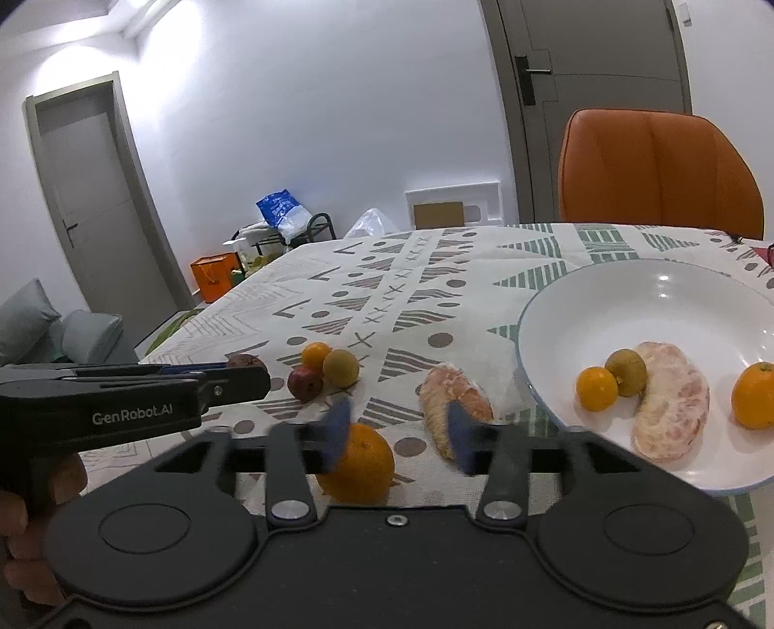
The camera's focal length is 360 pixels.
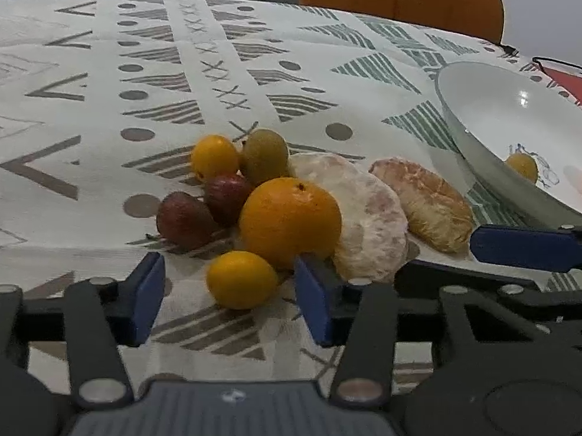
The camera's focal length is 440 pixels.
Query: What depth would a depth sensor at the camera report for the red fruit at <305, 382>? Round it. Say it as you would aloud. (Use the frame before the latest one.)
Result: Twenty-four centimetres.
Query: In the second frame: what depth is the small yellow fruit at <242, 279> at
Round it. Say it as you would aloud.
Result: Sixteen centimetres.
